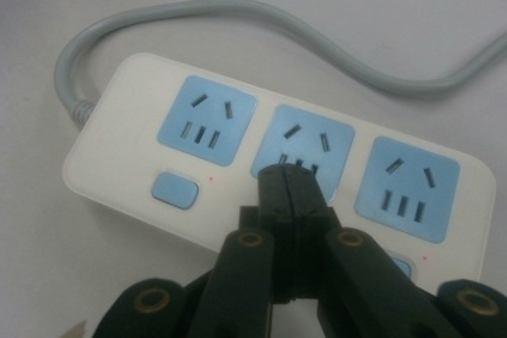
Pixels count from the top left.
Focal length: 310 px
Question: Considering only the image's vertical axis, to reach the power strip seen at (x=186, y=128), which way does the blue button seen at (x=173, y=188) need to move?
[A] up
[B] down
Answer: [A] up

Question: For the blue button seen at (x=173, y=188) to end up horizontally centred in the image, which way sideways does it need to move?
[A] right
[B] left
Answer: [A] right

